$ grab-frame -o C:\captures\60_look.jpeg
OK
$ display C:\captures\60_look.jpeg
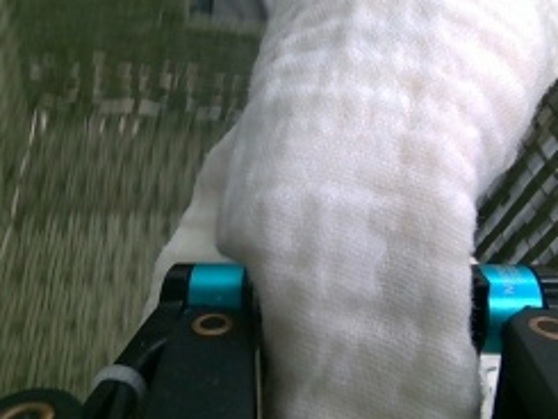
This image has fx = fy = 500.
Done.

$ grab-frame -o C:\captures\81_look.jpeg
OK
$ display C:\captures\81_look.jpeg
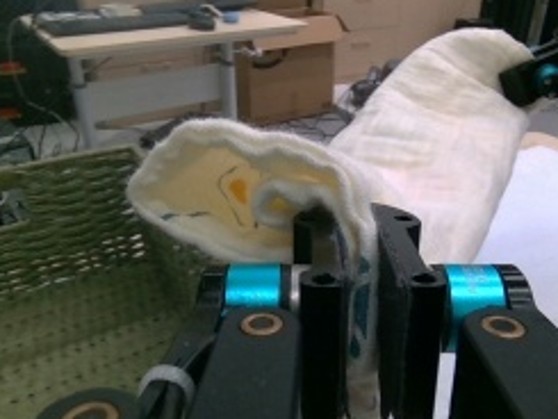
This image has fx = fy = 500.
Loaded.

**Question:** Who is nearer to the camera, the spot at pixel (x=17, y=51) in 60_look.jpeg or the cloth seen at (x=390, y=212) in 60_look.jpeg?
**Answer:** the cloth seen at (x=390, y=212) in 60_look.jpeg

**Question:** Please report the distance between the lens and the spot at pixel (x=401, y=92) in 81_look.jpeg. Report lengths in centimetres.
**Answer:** 27.3cm

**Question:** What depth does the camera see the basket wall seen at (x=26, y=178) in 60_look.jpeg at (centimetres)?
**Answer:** 27.2cm

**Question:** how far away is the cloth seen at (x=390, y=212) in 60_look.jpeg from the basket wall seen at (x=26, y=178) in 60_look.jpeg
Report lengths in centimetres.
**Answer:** 24.8cm

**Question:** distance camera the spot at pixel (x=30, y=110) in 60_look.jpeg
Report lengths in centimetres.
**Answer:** 29.0cm

